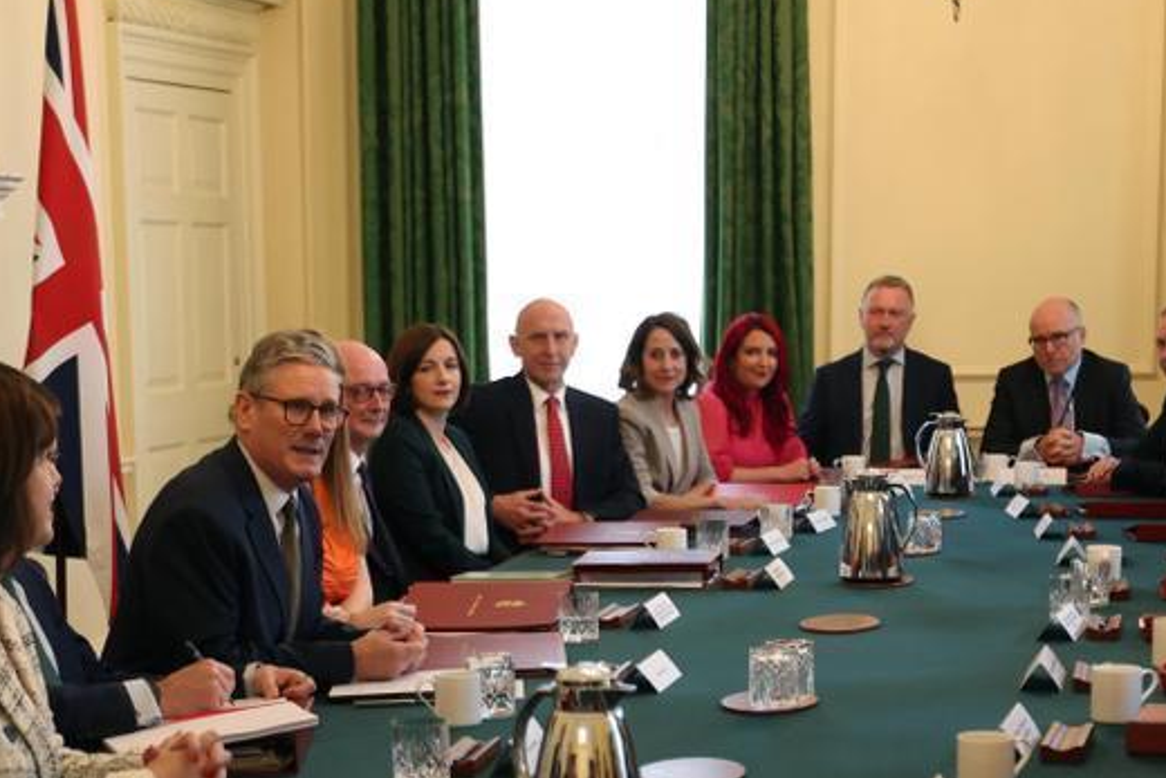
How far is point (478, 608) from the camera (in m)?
4.21
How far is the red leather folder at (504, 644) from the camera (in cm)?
376.6
